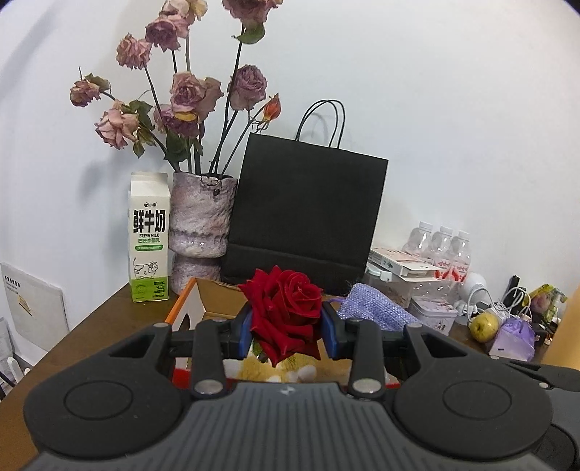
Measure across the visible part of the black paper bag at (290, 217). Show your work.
True size ≈ 24.8 cm
Endpoints: (233, 206), (373, 233)
Size in the image = √((373 - 233)² + (233 - 206)²) = 143 px
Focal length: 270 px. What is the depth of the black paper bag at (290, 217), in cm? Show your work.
Distance from the camera = focal length · true size / size in the image = 270 · 24.8 / 143 = 46.8 cm
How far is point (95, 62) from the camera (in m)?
0.463
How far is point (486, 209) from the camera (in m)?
0.573
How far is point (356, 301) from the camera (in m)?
0.187
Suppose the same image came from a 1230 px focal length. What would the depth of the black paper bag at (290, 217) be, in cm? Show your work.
Distance from the camera = focal length · true size / size in the image = 1230 · 24.8 / 143 = 213.3 cm
